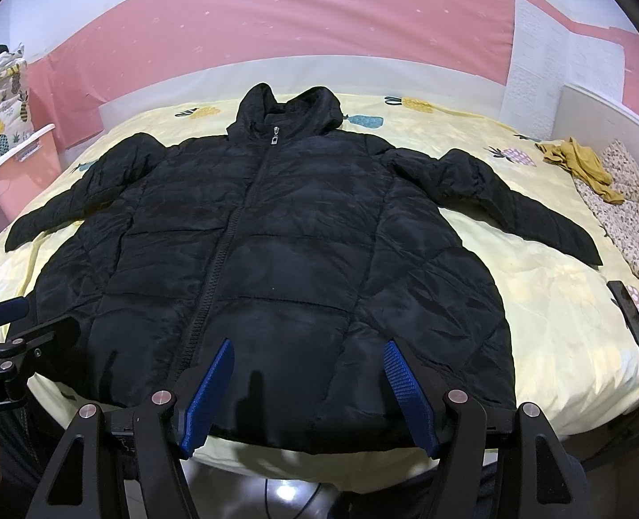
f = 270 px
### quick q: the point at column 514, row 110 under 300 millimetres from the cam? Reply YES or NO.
NO

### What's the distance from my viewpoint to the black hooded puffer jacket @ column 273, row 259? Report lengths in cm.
The black hooded puffer jacket @ column 273, row 259 sits about 23.5 centimetres away.

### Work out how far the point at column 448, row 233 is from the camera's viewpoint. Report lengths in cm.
About 28.0 centimetres.

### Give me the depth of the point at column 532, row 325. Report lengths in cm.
The camera is 21.9 centimetres from the point at column 532, row 325.

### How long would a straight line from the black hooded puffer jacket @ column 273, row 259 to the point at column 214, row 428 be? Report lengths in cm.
About 14.4 centimetres, straight-line.

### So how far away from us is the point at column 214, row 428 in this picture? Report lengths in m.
Approximately 0.137 metres.

